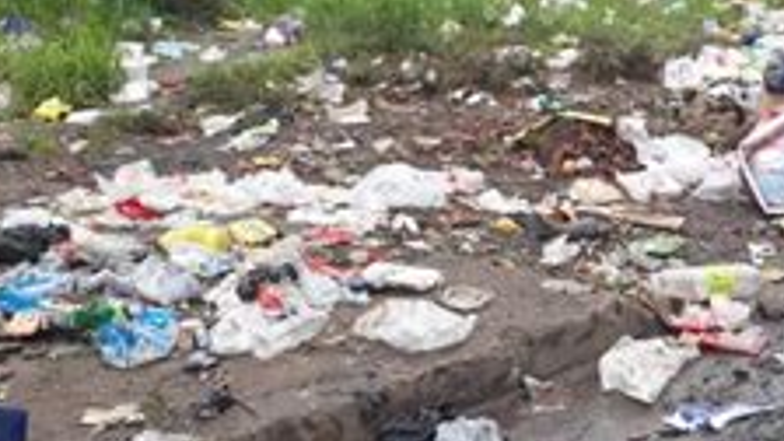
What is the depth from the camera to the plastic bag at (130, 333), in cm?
334.8
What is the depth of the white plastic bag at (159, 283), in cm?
368.7
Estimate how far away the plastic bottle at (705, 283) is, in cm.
406.6
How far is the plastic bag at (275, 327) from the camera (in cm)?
342.6
